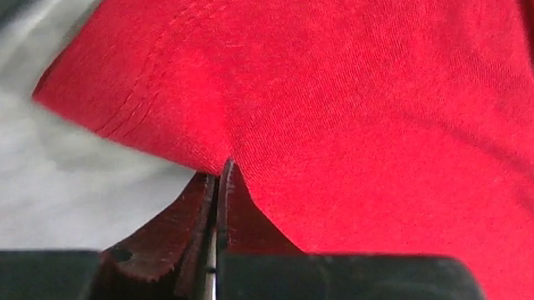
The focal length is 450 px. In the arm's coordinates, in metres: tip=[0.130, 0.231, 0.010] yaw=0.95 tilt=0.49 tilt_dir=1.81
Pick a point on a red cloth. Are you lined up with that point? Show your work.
Red cloth: pixel (360, 25)
Spot straight below the gripper: (217, 169)
Offset right in the image ≈ 0.049 m
Offset up in the image ≈ 0.045 m
Image right, in the arm's axes = (cos(yaw), sin(yaw)) = (cos(0.95), sin(0.95)) = (0.582, 0.813)
Image up, in the arm's axes = (-sin(yaw), cos(yaw)) = (-0.813, 0.582)
Move = offset right * image right + offset up * image up = 0.049 * (0.582, 0.813) + 0.045 * (-0.813, 0.582) = (-0.008, 0.066) m
New position = tip + move = (0.130, 0.231) + (-0.008, 0.066) = (0.122, 0.297) m
Length of the move = sqrt((-0.008)^2 + 0.066^2) = 0.066 m
Lined up (within 0.02 m)? 0.066 >= 0.02, so no
